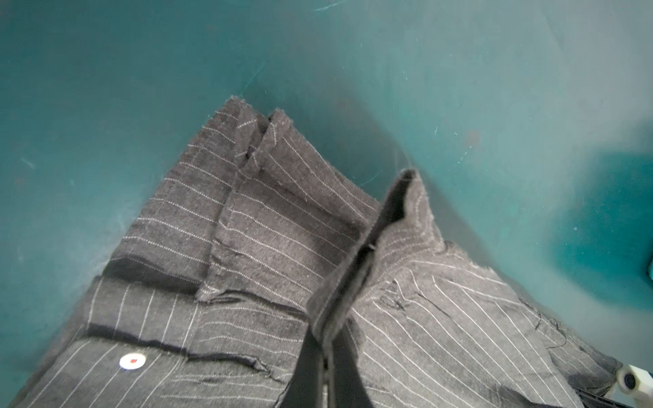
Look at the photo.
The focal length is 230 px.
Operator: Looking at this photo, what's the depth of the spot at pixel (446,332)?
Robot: ~186mm.
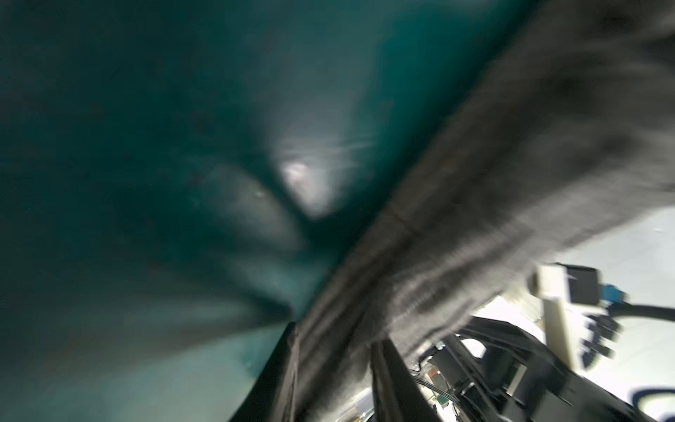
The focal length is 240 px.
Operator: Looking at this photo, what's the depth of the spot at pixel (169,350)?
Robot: ~68mm.
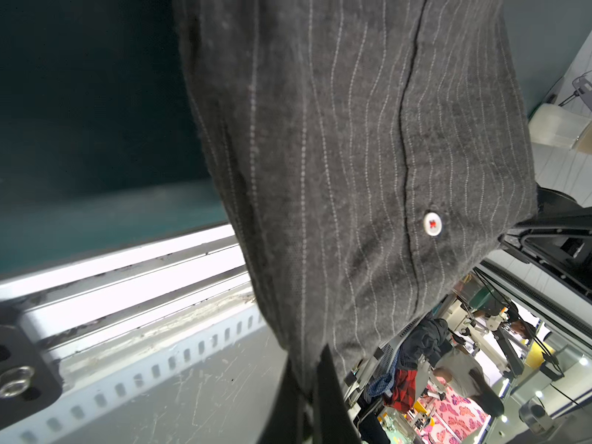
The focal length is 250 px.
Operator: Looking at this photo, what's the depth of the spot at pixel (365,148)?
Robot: ~125mm.
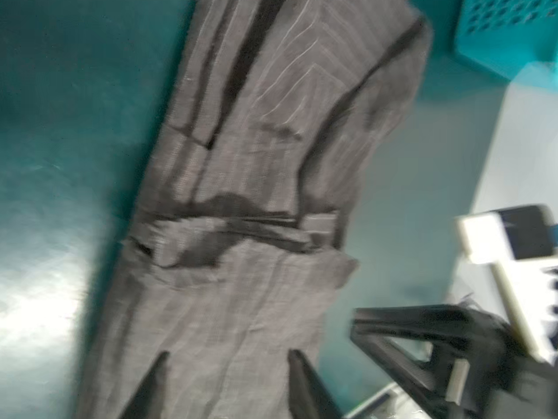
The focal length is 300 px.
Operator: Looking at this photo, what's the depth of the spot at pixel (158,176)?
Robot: ~156mm.
